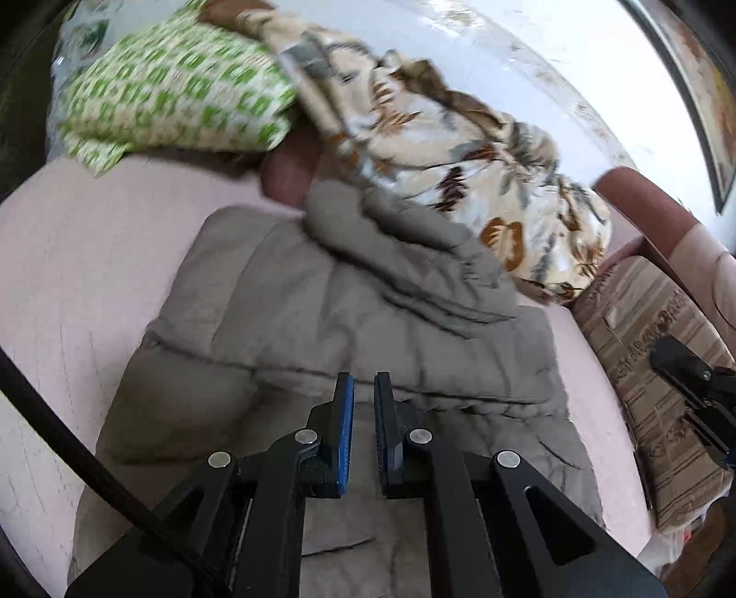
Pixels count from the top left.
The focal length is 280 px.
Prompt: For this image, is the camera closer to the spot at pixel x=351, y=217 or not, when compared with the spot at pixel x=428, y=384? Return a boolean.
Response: False

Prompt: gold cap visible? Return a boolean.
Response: False

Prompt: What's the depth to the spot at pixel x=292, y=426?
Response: About 0.175 m

